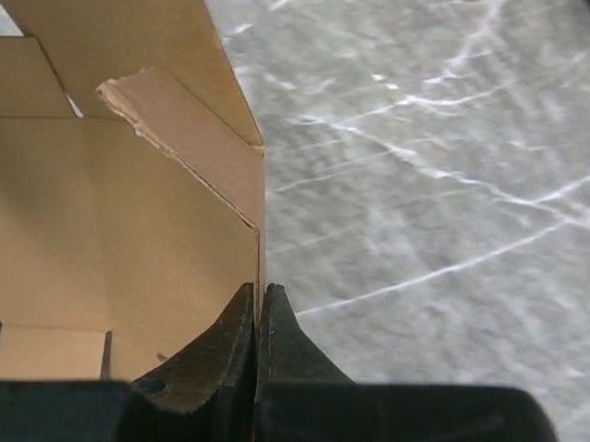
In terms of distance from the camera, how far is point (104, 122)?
9.02 inches

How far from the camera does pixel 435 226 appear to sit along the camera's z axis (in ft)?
1.007

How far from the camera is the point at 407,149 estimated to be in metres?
0.304

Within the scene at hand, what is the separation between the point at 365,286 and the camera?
0.296 m

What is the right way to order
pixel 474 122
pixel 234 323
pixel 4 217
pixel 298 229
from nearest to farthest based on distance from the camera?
1. pixel 234 323
2. pixel 4 217
3. pixel 298 229
4. pixel 474 122

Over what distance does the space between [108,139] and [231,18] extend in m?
0.106

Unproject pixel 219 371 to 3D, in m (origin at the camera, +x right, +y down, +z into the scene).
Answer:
(-0.013, 0.025, 0.081)

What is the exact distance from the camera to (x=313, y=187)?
29.1cm

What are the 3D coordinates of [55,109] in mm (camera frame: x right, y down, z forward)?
(-111, -52, 225)

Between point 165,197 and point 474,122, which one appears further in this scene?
point 474,122

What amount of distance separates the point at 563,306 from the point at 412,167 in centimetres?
13.8

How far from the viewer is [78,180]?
0.767 ft

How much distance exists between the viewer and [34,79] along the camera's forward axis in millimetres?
215

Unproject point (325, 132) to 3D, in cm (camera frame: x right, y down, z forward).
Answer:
(1.7, -5.2, 29.3)

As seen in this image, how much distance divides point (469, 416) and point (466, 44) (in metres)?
0.323

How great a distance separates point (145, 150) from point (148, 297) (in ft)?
0.244

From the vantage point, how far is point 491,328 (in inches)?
12.35

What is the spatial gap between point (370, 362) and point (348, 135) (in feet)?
0.448

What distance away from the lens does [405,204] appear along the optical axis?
30.3 centimetres

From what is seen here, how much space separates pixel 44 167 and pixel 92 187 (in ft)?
0.078

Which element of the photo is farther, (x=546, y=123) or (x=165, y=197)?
(x=546, y=123)

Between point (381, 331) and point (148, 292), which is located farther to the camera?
point (381, 331)

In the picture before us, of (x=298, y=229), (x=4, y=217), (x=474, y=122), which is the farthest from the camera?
(x=474, y=122)
